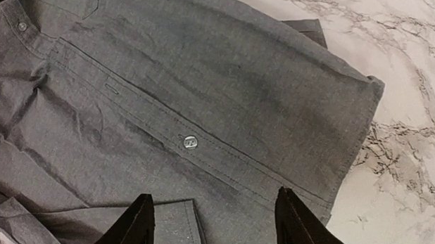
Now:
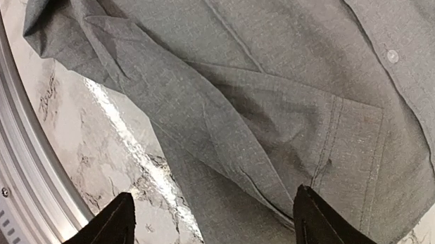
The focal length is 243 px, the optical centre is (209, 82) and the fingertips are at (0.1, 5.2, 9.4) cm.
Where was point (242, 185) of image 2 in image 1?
out of view
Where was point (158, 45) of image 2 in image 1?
[29, 212]
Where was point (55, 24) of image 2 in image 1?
out of view
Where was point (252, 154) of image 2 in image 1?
out of view
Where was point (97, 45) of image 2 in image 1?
[0, 229]
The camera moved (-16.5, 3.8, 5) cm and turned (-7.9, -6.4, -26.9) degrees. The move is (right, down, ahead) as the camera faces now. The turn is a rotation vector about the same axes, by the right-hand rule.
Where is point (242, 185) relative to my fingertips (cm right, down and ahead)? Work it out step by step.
Same point in image 1: out of view, so can't triangulate
Depth ≈ 14.7 cm
Right of the camera ≈ 2.1 cm
Down from the camera ≈ 6.7 cm
Offset = (right, down, depth) − fingertips = (2.1, 6.7, 14.7) − (0.1, 5.2, 9.4) = (2.0, 1.5, 5.3) cm
Would the fingertips close on that exact spot? no
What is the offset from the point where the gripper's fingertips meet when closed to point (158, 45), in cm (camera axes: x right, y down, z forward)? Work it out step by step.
Same point in image 1: (29, 212)
Lens distortion: too large to triangulate
Depth ≈ 16.4 cm
Right of the camera = (x − centre x) × depth ÷ focal length = (158 − 209) × 16.4 ÷ 243 = -3.4 cm
Down from the camera = (y − centre y) × depth ÷ focal length = (45 − 82) × 16.4 ÷ 243 = -2.5 cm
Offset = (right, down, depth) − fingertips = (-3.4, -2.5, 16.4) − (0.1, 5.2, 9.4) = (-3.5, -7.7, 7.0) cm
Would the fingertips close on that exact spot? no
